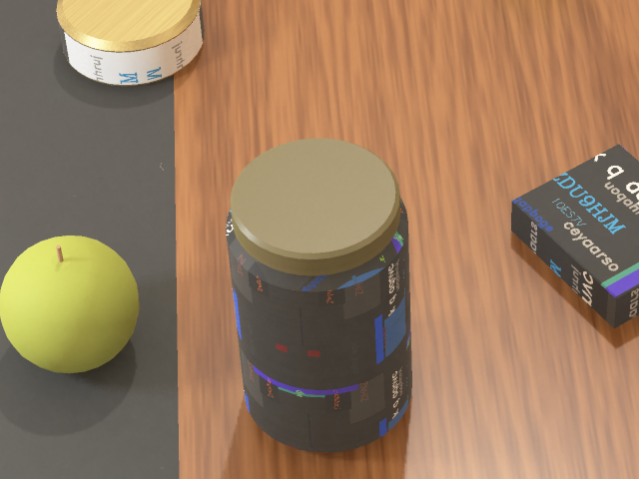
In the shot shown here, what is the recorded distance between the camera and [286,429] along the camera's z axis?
1.08m

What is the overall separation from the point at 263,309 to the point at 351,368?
0.179 feet

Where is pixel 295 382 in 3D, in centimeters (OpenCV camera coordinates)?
(-1.2, 6.9, 104.9)

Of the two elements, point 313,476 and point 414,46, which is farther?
point 414,46

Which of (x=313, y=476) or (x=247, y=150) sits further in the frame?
(x=247, y=150)

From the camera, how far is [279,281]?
1001 millimetres

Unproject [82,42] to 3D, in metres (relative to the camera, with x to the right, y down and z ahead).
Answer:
(-0.137, -0.114, 1.267)

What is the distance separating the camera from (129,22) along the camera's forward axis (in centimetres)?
127.1

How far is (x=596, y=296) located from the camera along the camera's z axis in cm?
113.9

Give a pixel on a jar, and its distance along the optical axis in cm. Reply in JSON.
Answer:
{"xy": [321, 293], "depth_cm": 99.9}

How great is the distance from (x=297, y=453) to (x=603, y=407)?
15.6cm

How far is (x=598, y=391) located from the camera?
43.74 inches

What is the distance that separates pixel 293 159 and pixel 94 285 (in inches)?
5.30

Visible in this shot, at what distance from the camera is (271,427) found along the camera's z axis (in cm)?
108.7

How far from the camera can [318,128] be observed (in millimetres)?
1254

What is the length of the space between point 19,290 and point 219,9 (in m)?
0.30

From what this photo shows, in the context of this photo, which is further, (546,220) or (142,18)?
(142,18)

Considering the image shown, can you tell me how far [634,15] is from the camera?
4.291 ft
